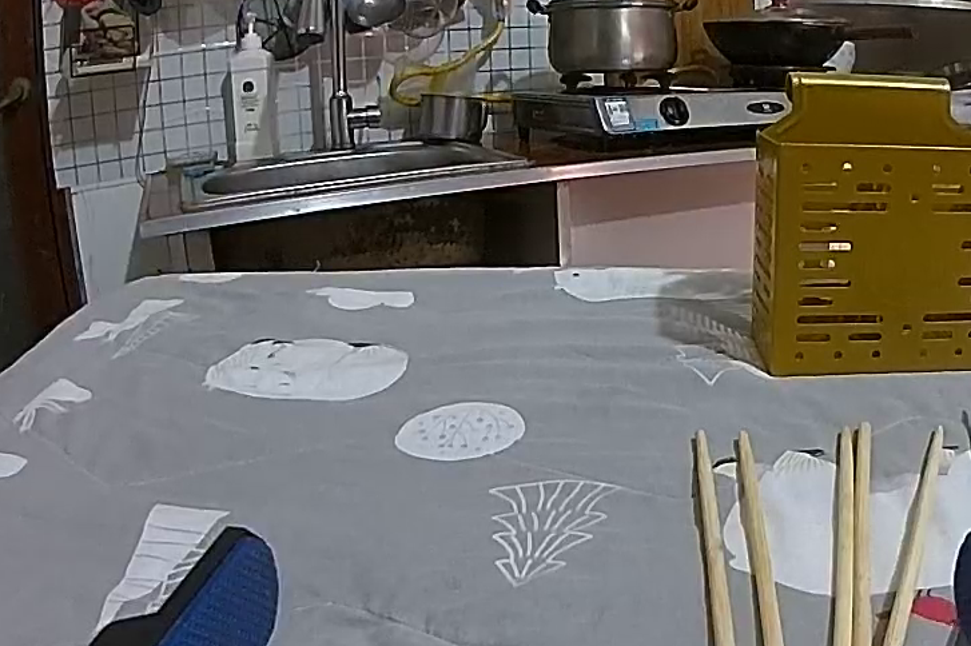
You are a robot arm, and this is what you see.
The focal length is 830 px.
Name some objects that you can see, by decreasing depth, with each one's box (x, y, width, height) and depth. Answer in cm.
1. black frying pan: [705, 15, 203, 54], 161.9 cm
2. stainless steel pot: [413, 92, 75, 51], 159.0 cm
3. gas stove: [512, 75, 276, 70], 133.5 cm
4. metal sink: [183, 143, 338, 65], 128.4 cm

